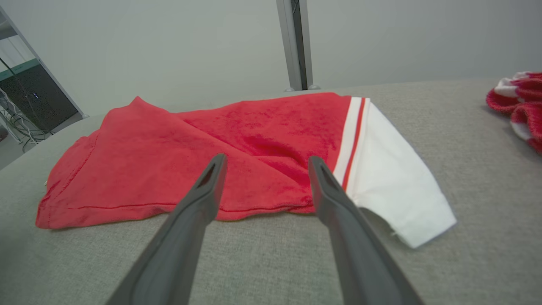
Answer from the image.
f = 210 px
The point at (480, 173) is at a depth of 0.15 m.
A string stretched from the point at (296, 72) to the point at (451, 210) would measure 0.56 m.
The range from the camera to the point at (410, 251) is 0.12 m.
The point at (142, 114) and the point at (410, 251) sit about 0.29 m from each other.
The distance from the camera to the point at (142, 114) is 0.25 m.
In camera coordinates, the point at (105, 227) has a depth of 0.19 m.
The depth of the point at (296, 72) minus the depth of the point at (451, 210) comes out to 0.49 m.
